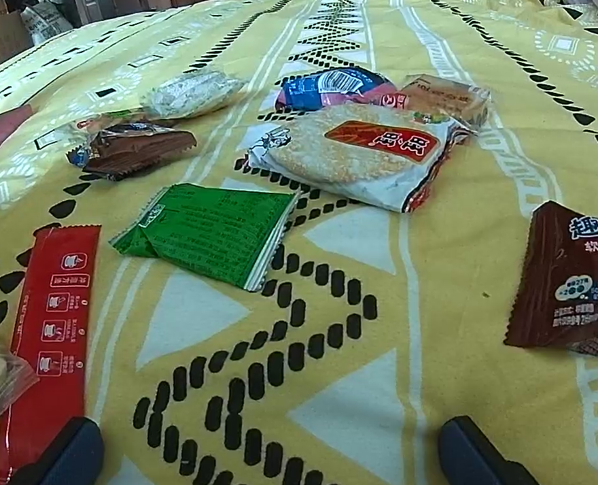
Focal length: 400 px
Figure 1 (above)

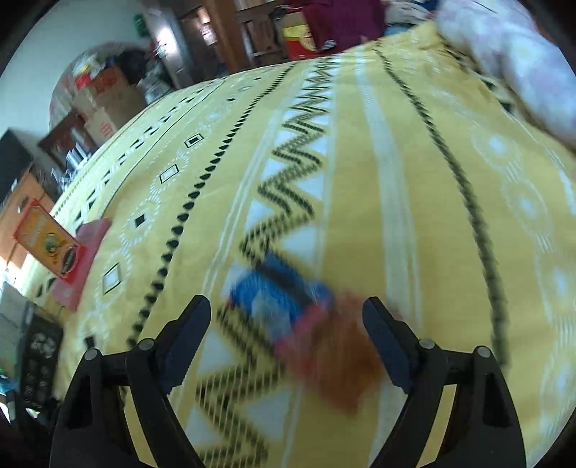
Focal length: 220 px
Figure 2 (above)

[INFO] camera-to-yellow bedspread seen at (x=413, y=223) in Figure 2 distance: 6.7 inches
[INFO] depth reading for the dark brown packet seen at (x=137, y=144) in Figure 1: 8.1 inches
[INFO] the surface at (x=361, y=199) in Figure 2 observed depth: 7.9 inches
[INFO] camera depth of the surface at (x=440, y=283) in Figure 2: 5.4 inches
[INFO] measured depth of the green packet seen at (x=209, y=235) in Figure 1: 5.6 inches
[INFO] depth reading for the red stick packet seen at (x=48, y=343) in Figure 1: 4.4 inches
